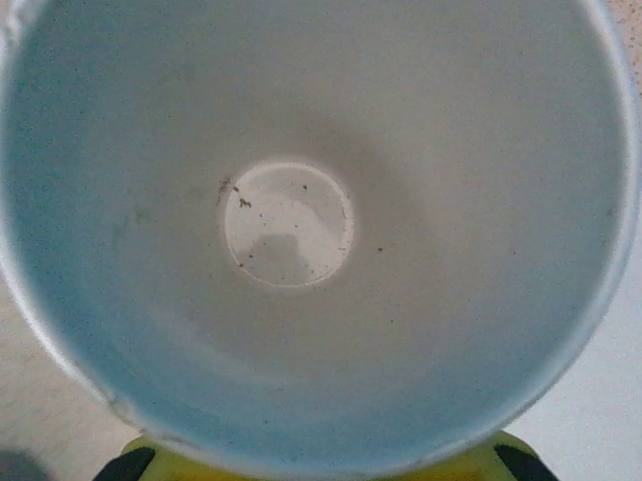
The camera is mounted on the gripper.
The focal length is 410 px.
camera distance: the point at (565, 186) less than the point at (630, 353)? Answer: yep
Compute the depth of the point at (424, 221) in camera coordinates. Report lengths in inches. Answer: approx. 4.2 in
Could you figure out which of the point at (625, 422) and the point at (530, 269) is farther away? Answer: the point at (625, 422)
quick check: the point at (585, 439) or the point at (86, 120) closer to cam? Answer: the point at (86, 120)
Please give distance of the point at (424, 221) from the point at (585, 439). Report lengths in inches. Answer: approx. 8.6 in
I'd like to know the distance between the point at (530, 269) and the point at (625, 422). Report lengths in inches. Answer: approx. 9.6 in
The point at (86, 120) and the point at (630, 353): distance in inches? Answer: approx. 11.8 in
